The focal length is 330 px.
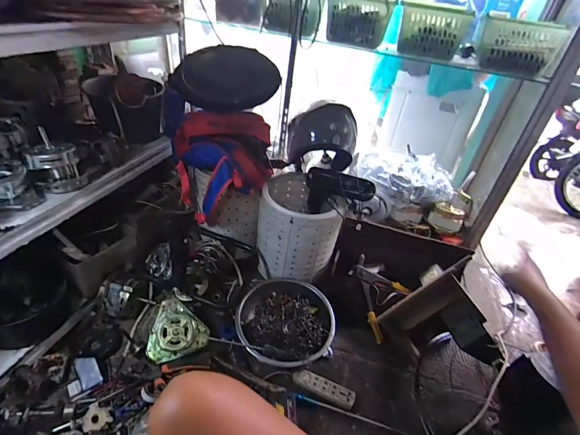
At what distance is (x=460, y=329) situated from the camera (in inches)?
34.94

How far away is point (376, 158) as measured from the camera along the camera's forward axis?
1348 mm

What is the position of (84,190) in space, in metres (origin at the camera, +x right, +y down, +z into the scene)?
(-0.543, -0.071, 0.879)

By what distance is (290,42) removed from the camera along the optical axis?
41.02 inches

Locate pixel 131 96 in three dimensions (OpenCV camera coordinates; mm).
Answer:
(-476, -364, 1000)

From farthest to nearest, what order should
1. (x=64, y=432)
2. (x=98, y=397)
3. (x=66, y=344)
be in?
(x=66, y=344) → (x=98, y=397) → (x=64, y=432)

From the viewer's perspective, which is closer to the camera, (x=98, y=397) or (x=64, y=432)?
(x=64, y=432)

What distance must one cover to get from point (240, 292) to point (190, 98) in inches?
25.54

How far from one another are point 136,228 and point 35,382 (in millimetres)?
477

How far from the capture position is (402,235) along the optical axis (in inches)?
46.25

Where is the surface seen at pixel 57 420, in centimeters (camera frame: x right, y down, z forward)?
(-55.4, 48.5, 79.4)

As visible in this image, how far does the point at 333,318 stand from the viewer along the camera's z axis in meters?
1.025

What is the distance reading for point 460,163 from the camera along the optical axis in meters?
1.559

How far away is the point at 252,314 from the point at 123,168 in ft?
1.960

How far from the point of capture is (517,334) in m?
1.156

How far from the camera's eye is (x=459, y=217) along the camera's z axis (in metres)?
1.225

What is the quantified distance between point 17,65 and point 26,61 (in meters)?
0.057

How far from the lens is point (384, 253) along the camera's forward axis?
3.912 feet

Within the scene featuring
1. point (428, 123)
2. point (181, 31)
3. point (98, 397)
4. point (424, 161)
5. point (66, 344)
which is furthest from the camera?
point (428, 123)

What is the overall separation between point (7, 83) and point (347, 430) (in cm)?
127.5

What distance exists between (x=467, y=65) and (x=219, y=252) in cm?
104.5

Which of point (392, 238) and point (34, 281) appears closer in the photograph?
point (34, 281)

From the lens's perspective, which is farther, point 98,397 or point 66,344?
point 66,344
